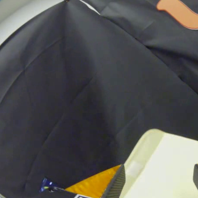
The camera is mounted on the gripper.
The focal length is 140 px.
depth from camera for the point at (191,89)
(A) 116.2cm (B) 78.4cm
B
Please report the distance between the lens and the point at (177,21).
(A) 40.4cm (B) 57.2cm
B
Quick sanity check: the point at (149,18) more than 50cm out from the camera?
(A) Yes (B) No
A
Between the point at (122,11) and the point at (110,188), which is further from where the shot was taken?
(A) the point at (110,188) (B) the point at (122,11)
B
Along the viewing direction, how far away is the point at (52,157)?
(A) 73.5cm (B) 12.3cm (C) 22.3cm (D) 40.5cm
A
Report the depth value at the point at (133,69).
(A) 41.3cm (B) 58.6cm (C) 83.2cm (D) 29.1cm
C
Any idea how far the point at (122,11) is from the point at (133,69)?
(A) 19.6cm (B) 50.9cm (C) 31.6cm (D) 82.2cm
B
